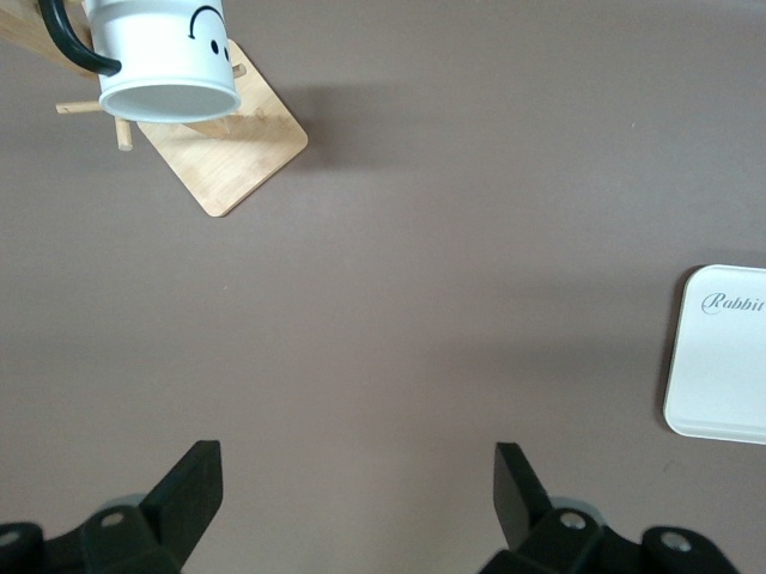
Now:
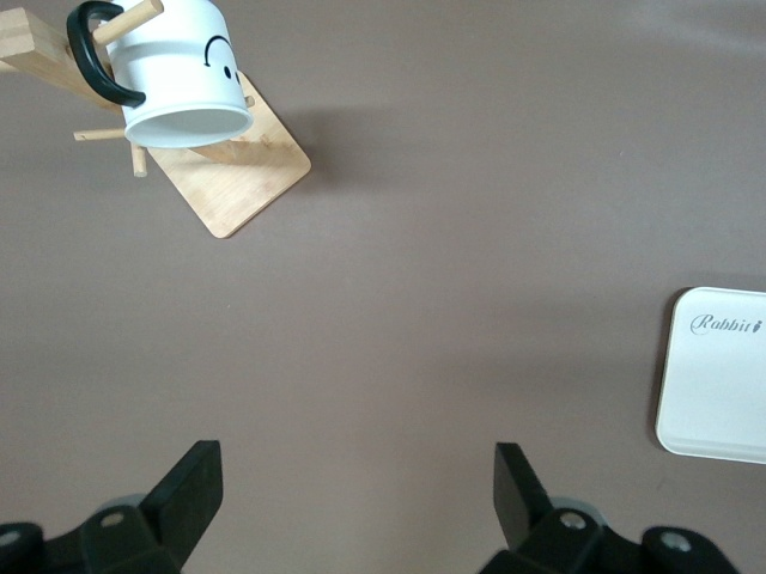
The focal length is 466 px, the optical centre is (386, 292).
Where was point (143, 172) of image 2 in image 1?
[128, 146]
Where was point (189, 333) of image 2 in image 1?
[186, 315]
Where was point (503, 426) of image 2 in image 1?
[506, 411]
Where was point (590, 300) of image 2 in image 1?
[598, 279]
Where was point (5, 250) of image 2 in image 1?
out of view
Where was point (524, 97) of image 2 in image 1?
[532, 66]
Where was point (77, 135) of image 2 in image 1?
[59, 108]
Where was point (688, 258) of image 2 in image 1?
[701, 235]
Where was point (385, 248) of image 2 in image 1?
[386, 226]
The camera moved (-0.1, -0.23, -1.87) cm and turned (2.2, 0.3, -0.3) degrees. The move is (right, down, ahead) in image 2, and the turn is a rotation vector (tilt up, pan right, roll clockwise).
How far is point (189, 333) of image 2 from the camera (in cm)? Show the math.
Same point in image 1: (186, 315)
Lens distortion: small
Corrected for the turn = (186, 315) rotated by (-2.2, -0.3, 0.3) degrees = (182, 332)
Shift in x = 182 - 189 = -7 px, too small to triangulate
Estimated depth ~ 63.0 cm
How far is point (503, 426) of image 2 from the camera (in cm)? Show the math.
Same point in image 1: (506, 411)
Lens distortion: small
Corrected for the turn = (506, 411) rotated by (-2.2, -0.3, 0.3) degrees = (504, 431)
Shift in y = 431 - 426 = 5 px, too small to triangulate
Estimated depth ~ 61.8 cm
